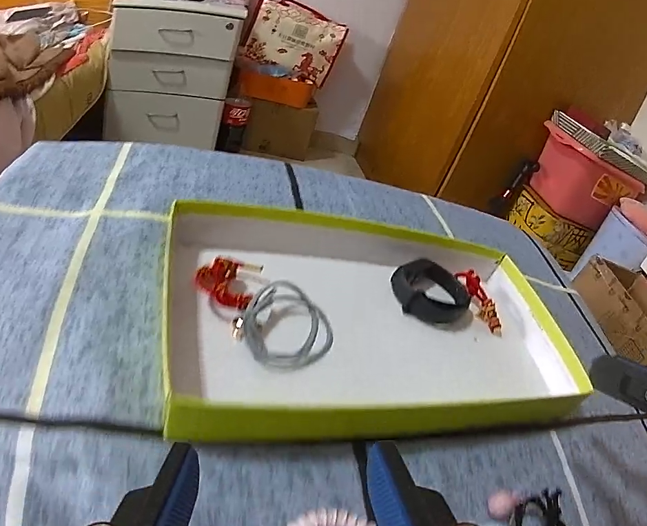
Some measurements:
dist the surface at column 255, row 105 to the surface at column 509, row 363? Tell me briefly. Approximately 1441 mm.
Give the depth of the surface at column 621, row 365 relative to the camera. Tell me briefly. Close to 172 mm.
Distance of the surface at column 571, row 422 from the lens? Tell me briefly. The camera is 262 mm from the surface at column 571, row 422.
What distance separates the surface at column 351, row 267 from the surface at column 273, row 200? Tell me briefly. Straight line: 92 mm.
